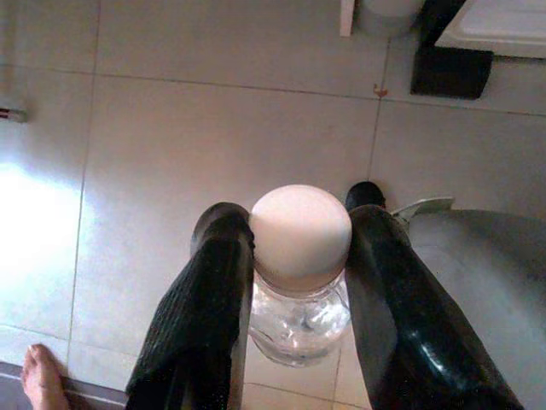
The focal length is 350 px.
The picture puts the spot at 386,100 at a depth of 60.1 cm.
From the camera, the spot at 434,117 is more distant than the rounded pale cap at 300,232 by 50.1 cm.
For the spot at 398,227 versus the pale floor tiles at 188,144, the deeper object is the pale floor tiles at 188,144.
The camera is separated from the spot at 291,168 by 63.4 cm.
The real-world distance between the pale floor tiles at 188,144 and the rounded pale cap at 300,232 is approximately 61.2 cm.
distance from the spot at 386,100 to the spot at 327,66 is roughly 12.0 cm
